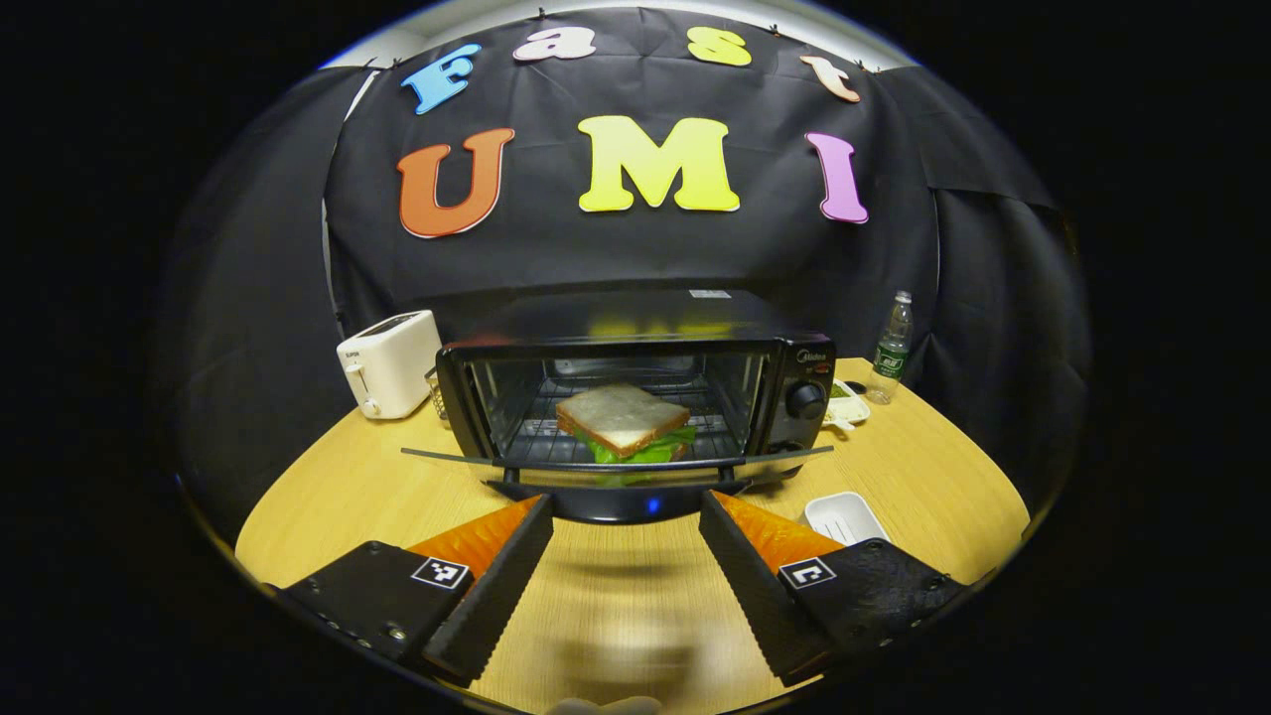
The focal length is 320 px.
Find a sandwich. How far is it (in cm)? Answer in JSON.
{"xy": [633, 428], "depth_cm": 30.3}
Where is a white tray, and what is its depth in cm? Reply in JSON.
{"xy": [840, 517], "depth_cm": 22.3}
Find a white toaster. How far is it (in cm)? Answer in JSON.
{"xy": [385, 354], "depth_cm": 38.0}
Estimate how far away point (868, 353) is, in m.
0.69
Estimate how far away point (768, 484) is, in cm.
30.6
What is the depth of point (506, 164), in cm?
50.5
